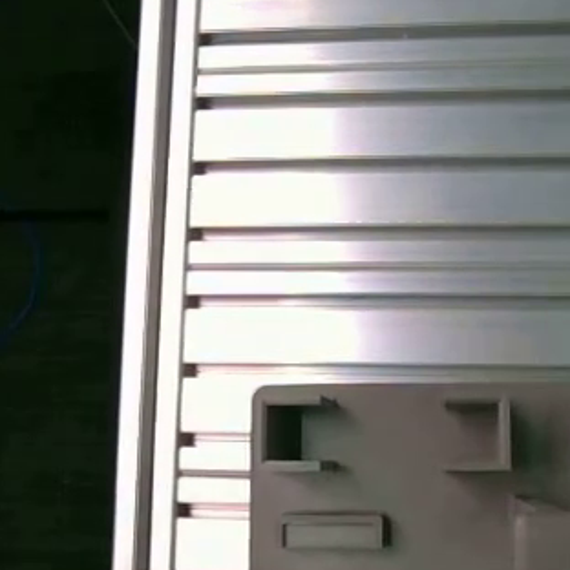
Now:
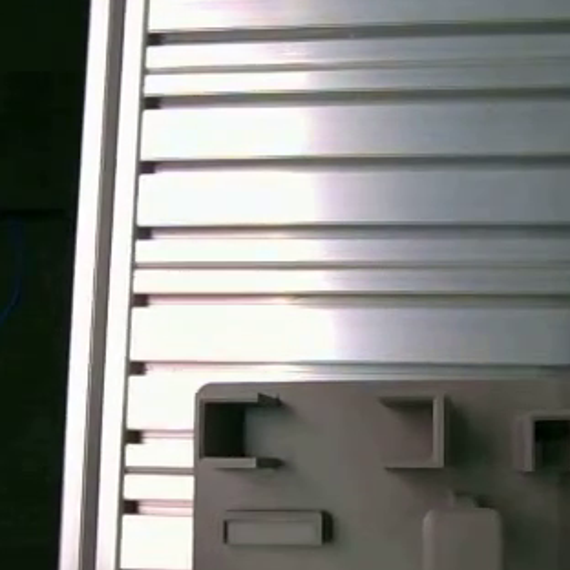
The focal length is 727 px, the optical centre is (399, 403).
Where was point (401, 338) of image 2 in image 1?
[455, 340]
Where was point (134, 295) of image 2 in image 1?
[187, 296]
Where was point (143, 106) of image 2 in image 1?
[195, 107]
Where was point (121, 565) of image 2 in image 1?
[175, 568]
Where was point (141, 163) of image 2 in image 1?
[194, 164]
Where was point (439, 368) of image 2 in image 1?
[494, 370]
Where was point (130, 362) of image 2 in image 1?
[183, 364]
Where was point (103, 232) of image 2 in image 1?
[156, 234]
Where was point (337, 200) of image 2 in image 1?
[392, 201]
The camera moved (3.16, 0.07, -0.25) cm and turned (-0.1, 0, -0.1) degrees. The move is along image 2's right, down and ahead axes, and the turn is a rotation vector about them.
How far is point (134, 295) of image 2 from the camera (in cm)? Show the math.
Match in image 1: (187, 296)
Lens distortion: small
Without the rotation = (187, 296) rotated by (0.1, 0, 0.1) degrees = (187, 294)
Disparity in x = 187 − 134 = 53 px
Pixels from centre = 187 − 399 = -212 px
Depth = (focal length × move right − pixels from centre × move ahead) ÷ disparity = (727 × 3.16 − (-212) × (-0.25)) ÷ 53 = (2297.32 − 53) ÷ 53 = 2244.32 ÷ 53 = 42.3 cm
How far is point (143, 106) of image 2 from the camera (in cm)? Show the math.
Match in image 1: (195, 107)
Lens distortion: small
Without the rotation = (195, 107) rotated by (0.1, 0, 0.1) degrees = (195, 105)
Disparity in x = 195 − 143 = 52 px
Pixels from centre = 195 − 399 = -204 px
Depth = (focal length × move right − pixels from centre × move ahead) ÷ disparity = (727 × 3.16 − (-204) × (-0.25)) ÷ 52 = (2297.32 − 51) ÷ 52 = 2246.32 ÷ 52 = 43.2 cm
